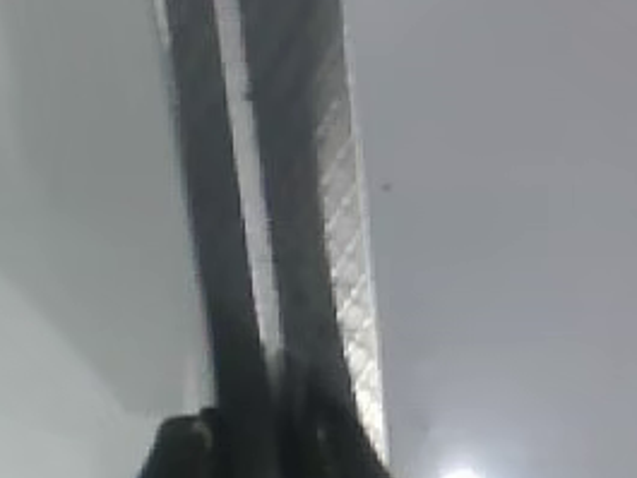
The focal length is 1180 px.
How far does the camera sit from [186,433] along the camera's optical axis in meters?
0.11

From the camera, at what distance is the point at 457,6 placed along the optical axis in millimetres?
109

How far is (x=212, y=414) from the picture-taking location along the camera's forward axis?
11.6 centimetres

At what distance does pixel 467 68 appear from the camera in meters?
0.11

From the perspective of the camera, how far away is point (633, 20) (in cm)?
11.2

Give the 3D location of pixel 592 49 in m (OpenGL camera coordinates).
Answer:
(0.026, 0.018, -0.112)

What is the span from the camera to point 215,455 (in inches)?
4.17

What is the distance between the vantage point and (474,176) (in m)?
0.12

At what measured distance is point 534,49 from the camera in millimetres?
112

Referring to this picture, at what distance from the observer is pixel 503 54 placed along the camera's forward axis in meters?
0.11
